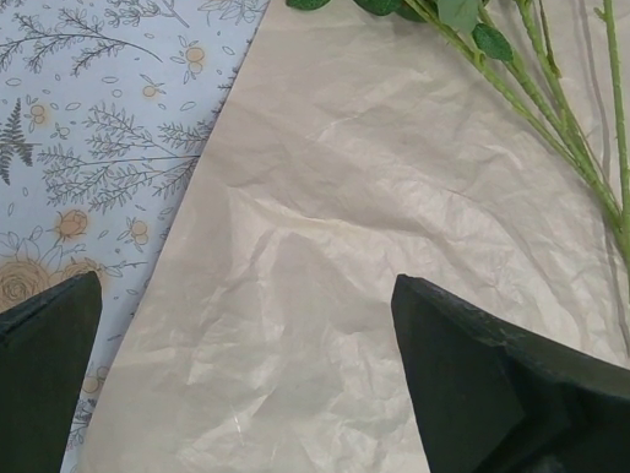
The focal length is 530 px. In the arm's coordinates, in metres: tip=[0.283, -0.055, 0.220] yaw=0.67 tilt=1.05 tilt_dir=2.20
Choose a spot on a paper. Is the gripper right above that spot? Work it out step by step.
Paper: at (378, 174)
Where the gripper would land: (227, 305)
Error right in the picture ≈ 0.103 m
Error up in the picture ≈ 0.090 m
Picture right, in the arm's axes = (cos(yaw), sin(yaw)) = (cos(0.67), sin(0.67)) = (0.784, 0.621)
Picture up, in the arm's axes = (-sin(yaw), cos(yaw)) = (-0.621, 0.784)
Move = error right * picture right + error up * picture up = 0.103 * (0.784, 0.621) + 0.090 * (-0.621, 0.784) = (0.025, 0.135) m
New position = tip + move = (0.283, -0.055) + (0.025, 0.135) = (0.308, 0.080) m
Distance to move = sqrt(0.025^2 + 0.135^2) = 0.137 m
Lined up (within 0.02 m)? 0.137 >= 0.02, so no
